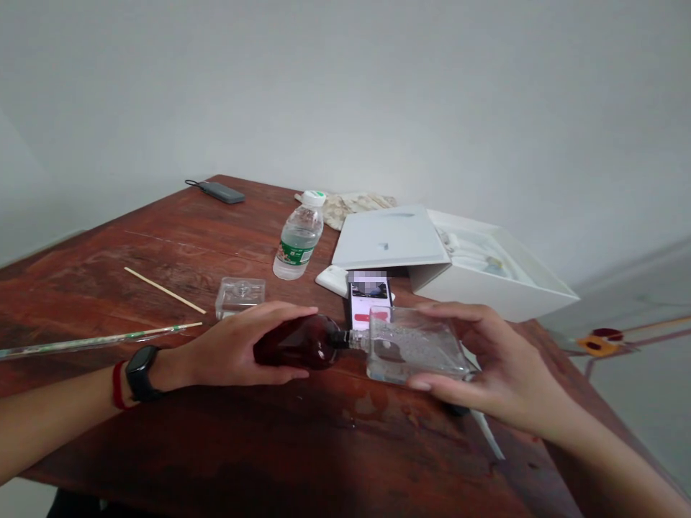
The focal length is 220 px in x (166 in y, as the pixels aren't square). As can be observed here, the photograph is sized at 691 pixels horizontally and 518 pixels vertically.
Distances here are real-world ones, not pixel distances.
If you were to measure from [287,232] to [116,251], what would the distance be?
33.8 centimetres

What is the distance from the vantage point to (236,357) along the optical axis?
0.202 meters

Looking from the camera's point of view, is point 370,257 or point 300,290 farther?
point 370,257

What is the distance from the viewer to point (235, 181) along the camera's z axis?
0.763 m

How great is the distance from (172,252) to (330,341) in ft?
1.250

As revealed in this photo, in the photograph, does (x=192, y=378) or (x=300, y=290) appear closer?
(x=192, y=378)

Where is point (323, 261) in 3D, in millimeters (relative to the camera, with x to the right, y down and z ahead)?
(-55, 7, 517)

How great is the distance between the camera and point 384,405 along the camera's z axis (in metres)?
0.309

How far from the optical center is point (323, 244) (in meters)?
0.575

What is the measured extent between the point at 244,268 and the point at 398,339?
0.311 metres

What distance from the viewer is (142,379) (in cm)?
16.7

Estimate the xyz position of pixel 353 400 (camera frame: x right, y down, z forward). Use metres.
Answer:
(0.007, 0.239, 0.298)

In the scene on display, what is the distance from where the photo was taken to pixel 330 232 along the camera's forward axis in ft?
2.073

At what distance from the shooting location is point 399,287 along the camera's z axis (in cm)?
53.8

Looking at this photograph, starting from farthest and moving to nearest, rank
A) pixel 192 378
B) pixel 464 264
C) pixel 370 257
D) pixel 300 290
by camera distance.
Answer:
pixel 464 264 → pixel 370 257 → pixel 300 290 → pixel 192 378

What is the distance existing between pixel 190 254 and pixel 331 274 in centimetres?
29.2

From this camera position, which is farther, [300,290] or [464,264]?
[464,264]

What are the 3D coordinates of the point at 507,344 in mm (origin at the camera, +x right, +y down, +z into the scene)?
(114, 84, 200)

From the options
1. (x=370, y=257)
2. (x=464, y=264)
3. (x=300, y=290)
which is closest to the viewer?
(x=300, y=290)

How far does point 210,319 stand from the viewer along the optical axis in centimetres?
30.4

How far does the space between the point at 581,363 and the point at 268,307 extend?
1.646 m

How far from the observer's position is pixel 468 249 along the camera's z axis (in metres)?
0.633

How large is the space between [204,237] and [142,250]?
0.409 feet
